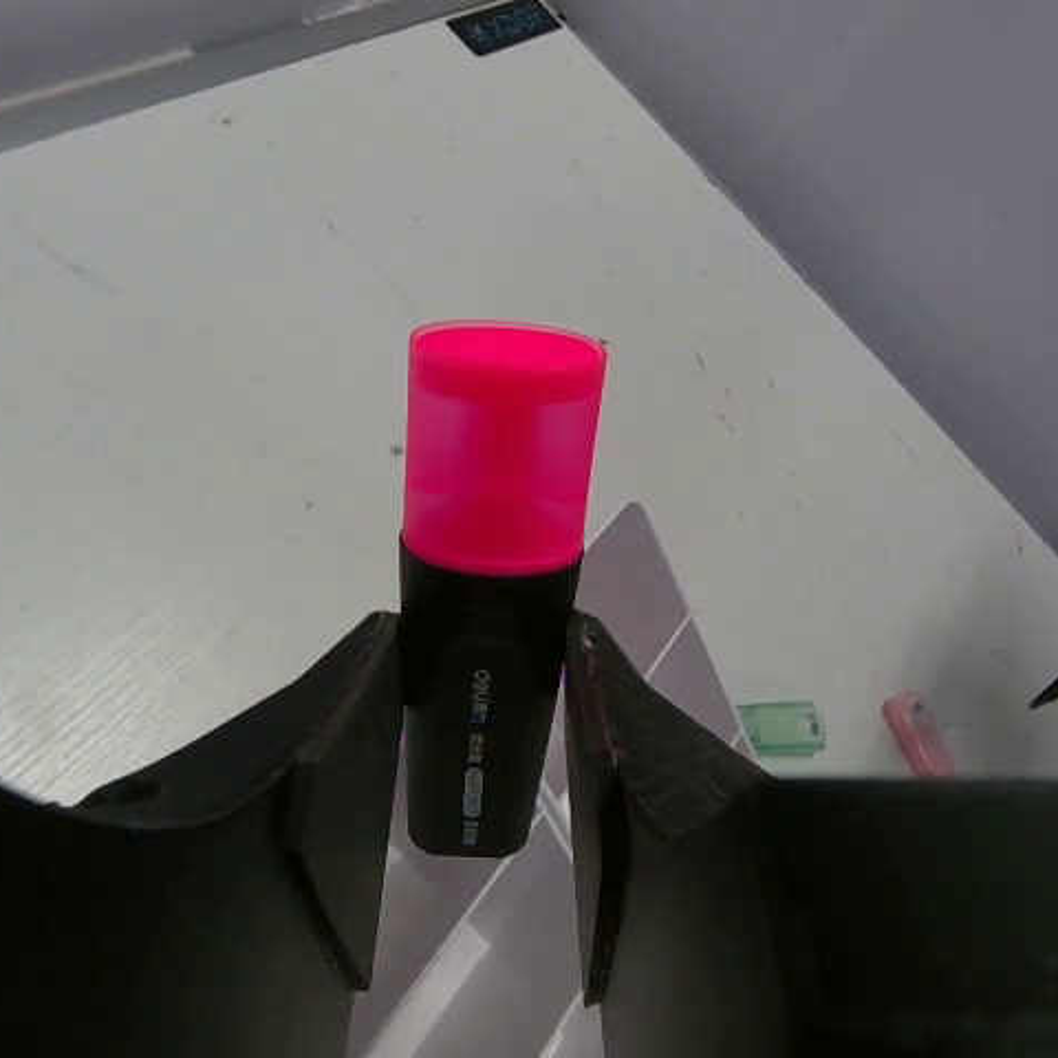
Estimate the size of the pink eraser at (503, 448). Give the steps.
Physical size ≈ 3.6 cm
Edge pixels: (499, 575), (509, 321)
Apparent size = √((509 - 499)² + (575 - 321)²) = 254 px
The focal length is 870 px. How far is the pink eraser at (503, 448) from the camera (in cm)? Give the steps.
Depth = focal length × physical size / apparent size = 870 × 3.6 / 254 = 12.3 cm
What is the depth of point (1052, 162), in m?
0.579
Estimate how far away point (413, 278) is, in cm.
47.3
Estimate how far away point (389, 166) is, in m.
0.500
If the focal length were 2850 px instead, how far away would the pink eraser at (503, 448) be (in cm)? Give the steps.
Depth = focal length × physical size / apparent size = 2850 × 3.6 / 254 = 40.4 cm
